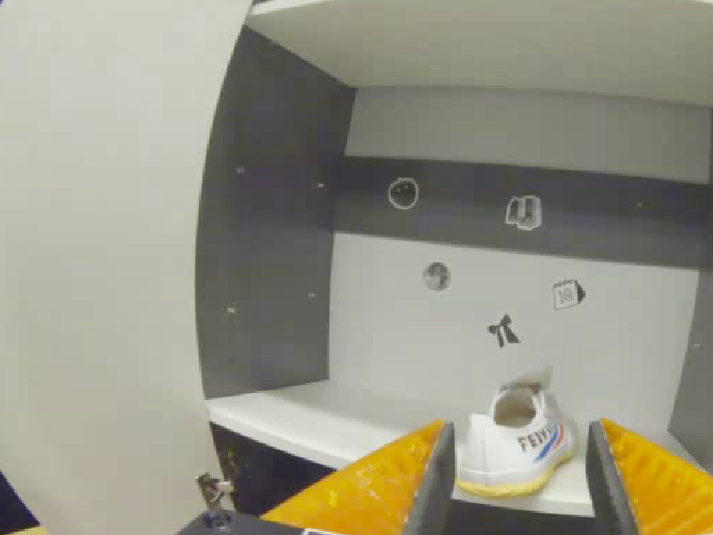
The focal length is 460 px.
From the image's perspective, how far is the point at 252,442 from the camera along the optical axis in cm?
48.4

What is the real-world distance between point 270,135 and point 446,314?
13.07 inches

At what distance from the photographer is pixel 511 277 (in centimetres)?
52.4

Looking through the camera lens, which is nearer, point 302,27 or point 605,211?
point 302,27

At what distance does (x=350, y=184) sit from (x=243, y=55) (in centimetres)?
27.7

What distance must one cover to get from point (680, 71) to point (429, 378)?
53.2 centimetres

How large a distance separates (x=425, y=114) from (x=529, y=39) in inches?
8.86

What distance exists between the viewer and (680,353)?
421 mm

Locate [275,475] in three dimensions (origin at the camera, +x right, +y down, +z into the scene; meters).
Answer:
(-0.129, 0.295, 0.516)

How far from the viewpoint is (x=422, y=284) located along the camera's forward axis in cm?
58.3

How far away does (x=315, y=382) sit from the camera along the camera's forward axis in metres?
0.634

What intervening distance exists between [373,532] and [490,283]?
0.484m

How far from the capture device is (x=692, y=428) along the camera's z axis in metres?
0.336

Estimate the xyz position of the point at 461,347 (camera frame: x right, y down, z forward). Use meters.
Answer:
(0.133, 0.120, 0.563)

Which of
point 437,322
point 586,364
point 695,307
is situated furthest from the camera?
point 437,322

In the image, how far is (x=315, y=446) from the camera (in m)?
0.374

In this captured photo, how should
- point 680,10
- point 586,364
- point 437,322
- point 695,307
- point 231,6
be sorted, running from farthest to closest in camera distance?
point 437,322, point 586,364, point 695,307, point 231,6, point 680,10

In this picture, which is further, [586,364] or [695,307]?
[586,364]

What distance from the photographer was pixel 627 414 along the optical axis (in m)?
0.458

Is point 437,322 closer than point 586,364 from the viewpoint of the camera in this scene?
No

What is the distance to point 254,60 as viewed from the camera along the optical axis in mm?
418

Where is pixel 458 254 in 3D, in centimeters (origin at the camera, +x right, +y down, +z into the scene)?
(13.0, -1.9, 55.6)

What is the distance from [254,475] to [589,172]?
583 mm
